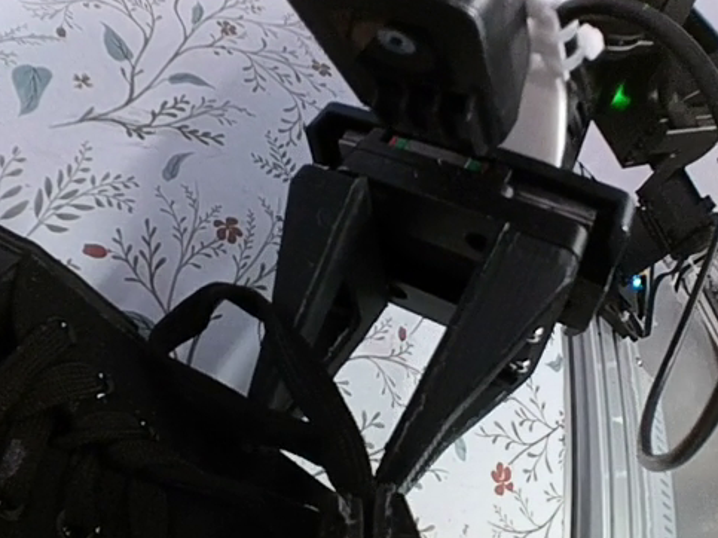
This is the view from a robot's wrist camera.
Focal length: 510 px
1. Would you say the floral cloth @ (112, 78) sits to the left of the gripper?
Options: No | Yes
Yes
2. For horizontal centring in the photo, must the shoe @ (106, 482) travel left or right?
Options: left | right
right
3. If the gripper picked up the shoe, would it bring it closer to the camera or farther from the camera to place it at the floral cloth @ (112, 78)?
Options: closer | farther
farther
